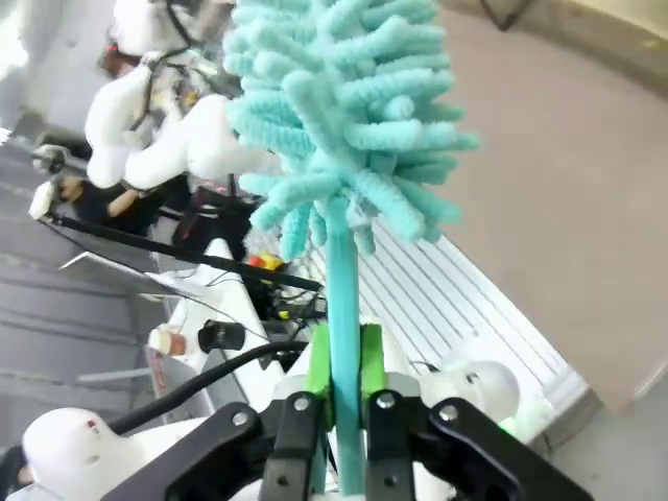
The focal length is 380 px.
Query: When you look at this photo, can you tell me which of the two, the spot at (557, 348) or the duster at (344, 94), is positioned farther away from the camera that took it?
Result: spot at (557, 348)
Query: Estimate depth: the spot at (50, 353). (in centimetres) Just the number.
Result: 253.2
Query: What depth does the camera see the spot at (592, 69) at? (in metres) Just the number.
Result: 0.464
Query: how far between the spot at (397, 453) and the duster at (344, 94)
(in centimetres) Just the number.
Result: 9.0
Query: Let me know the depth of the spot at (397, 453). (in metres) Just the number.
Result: 0.081
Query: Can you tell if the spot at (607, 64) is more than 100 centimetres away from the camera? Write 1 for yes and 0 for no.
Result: 0
